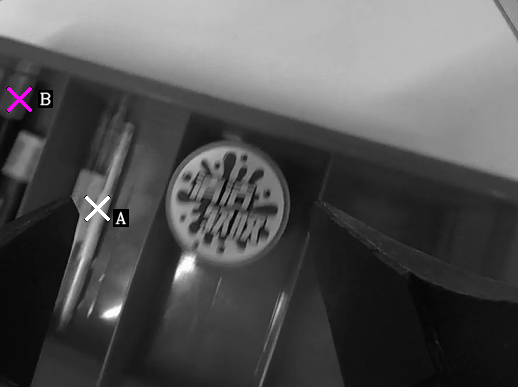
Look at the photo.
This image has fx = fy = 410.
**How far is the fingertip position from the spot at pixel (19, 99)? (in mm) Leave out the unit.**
209

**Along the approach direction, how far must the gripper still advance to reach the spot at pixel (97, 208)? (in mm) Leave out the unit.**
75

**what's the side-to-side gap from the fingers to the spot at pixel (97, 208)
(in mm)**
left: 71

